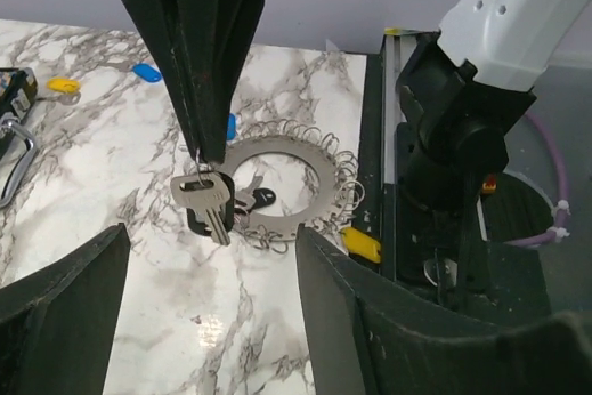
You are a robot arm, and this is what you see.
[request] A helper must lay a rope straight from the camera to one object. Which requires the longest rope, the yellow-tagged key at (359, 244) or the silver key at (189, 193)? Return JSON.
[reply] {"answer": "the yellow-tagged key"}
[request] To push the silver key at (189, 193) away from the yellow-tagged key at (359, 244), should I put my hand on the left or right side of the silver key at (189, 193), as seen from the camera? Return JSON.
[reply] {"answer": "right"}
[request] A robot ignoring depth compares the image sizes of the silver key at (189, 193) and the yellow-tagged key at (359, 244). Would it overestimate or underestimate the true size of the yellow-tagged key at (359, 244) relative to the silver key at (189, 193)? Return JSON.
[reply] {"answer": "underestimate"}
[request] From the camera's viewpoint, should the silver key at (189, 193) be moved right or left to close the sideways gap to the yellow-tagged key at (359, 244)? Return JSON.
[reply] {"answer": "right"}
